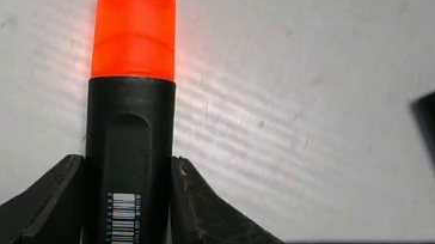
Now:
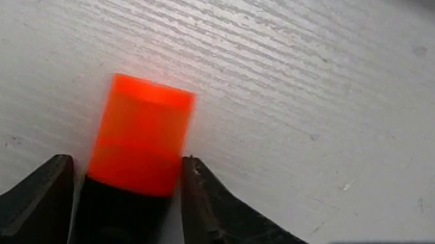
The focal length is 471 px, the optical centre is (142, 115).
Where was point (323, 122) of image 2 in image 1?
[295, 21]
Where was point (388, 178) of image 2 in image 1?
[358, 74]
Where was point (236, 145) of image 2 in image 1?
[216, 36]
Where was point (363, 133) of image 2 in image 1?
[332, 32]
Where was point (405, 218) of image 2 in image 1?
[377, 112]
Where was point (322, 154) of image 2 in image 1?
[295, 49]
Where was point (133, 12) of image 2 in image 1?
out of view
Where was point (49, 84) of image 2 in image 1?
out of view
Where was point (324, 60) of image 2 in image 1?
out of view
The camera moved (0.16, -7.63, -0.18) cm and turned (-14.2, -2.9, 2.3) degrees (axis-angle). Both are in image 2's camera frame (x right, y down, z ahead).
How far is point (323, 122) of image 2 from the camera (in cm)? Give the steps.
Same point in image 1: (295, 21)
Lens distortion: small
Without the rotation = (295, 21) rotated by (14.2, 2.9, -2.3) degrees = (330, -120)
Parallax in y = -120 - 122 = -242 px
Pixels from centre = -120 - 115 = -235 px
Depth = (focal length · move down - pixels from centre · move ahead) / parallax = (471 · (-7.63) - (-235) · (-0.18)) / (-242) = (-3593.73 - 42.3) / (-242) = -3636.03 / (-242) = 15.0 cm
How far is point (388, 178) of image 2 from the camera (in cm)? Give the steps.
Same point in image 1: (358, 74)
Lens distortion: small
Without the rotation = (358, 74) rotated by (14.2, 2.9, -2.3) degrees = (397, -62)
Parallax in y = -62 - 178 = -240 px
Pixels from centre = -62 - 115 = -177 px
Depth = (focal length · move down - pixels from centre · move ahead) / parallax = (471 · (-7.63) - (-177) · (-0.18)) / (-240) = (-3593.73 - 31.86) / (-240) = -3625.59 / (-240) = 15.1 cm
